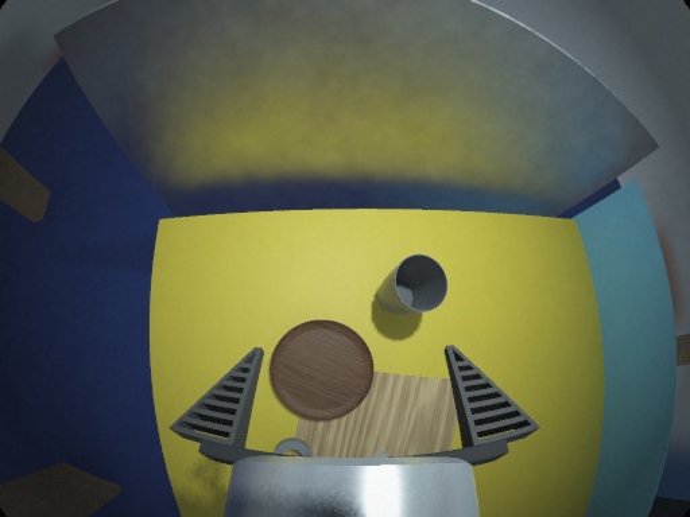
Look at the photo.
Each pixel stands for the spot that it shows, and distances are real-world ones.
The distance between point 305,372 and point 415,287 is 23.2 cm.
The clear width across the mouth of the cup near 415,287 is 7.8 cm.
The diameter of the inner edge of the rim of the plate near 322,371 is 16.2 cm.
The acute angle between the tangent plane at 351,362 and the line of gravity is 90 degrees.
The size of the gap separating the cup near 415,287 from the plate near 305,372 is 5.9 cm.
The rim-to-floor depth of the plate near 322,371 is 1.0 cm.
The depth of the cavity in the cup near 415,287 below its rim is 10.8 cm.
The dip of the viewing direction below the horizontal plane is 70 degrees.
